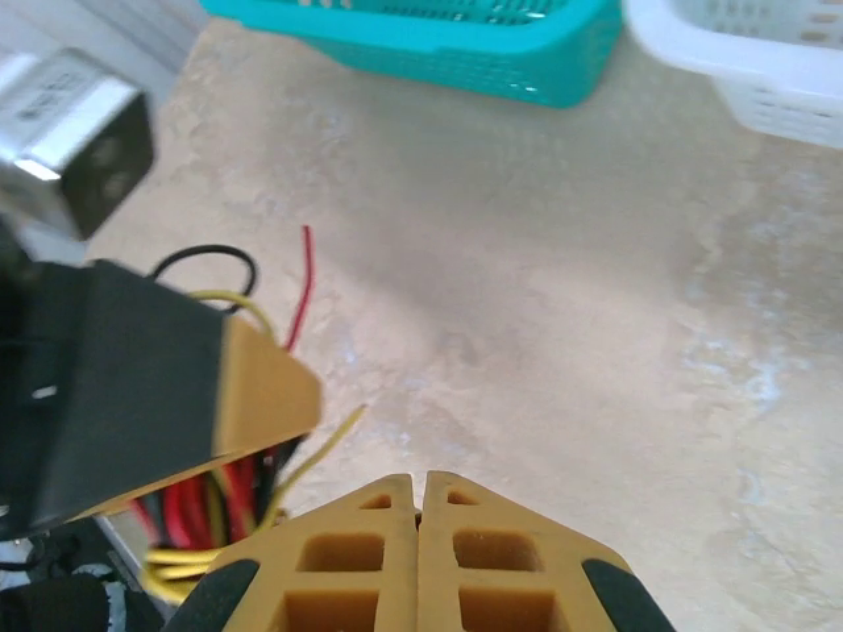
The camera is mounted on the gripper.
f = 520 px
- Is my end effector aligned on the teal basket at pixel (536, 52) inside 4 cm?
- no
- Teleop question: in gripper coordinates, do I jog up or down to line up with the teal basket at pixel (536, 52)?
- It's up in the gripper's frame.
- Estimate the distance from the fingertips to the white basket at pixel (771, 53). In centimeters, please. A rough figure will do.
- It's 17 cm.
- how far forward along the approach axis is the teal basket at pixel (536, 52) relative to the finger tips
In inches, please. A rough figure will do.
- I'd say 6 in.
